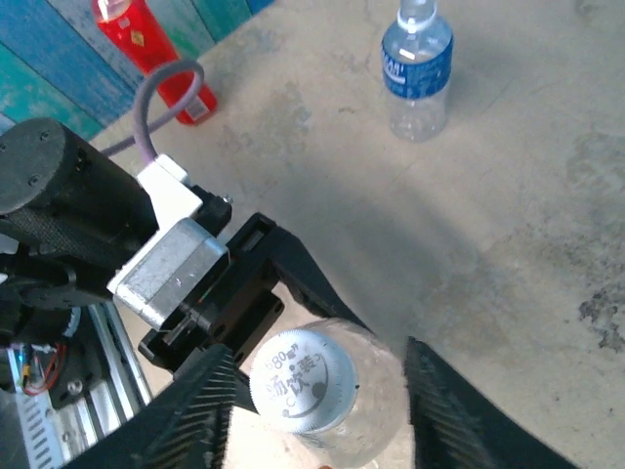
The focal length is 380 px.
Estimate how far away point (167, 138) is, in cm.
54.2
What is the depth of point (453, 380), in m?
0.070
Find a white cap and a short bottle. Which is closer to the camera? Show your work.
White cap: pixel (303, 376), depth ≈ 11.1 cm
Short bottle: pixel (417, 43), depth ≈ 32.5 cm
Compare the depths: 11.1 < 32.5
Closer: white cap
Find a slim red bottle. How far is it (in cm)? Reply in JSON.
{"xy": [127, 21], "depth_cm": 38.7}
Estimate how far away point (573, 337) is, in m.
0.322
